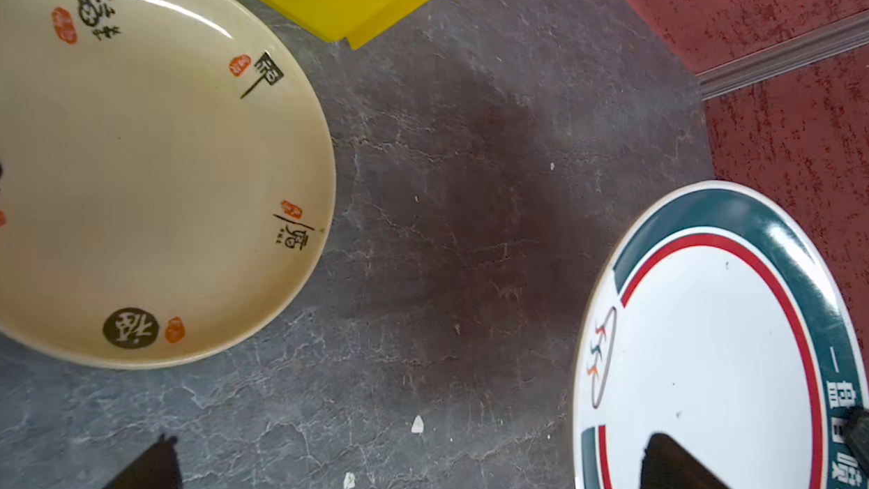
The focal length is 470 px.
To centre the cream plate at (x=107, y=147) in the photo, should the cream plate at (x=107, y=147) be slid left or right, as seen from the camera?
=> right
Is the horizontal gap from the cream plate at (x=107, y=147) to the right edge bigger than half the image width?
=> yes
